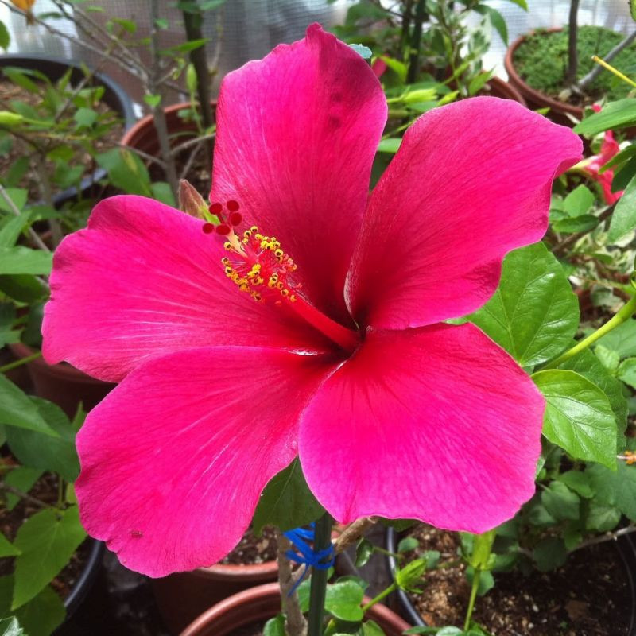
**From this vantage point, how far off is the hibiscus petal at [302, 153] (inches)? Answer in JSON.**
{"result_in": 10.6}

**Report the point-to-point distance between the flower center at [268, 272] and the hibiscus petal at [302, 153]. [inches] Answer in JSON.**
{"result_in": 1.3}

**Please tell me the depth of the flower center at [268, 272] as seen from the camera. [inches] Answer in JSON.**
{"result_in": 10.8}

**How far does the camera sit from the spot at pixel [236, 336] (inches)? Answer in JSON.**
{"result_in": 11.0}

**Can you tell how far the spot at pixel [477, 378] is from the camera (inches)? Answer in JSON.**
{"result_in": 9.4}

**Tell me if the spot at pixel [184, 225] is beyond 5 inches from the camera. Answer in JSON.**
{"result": true}

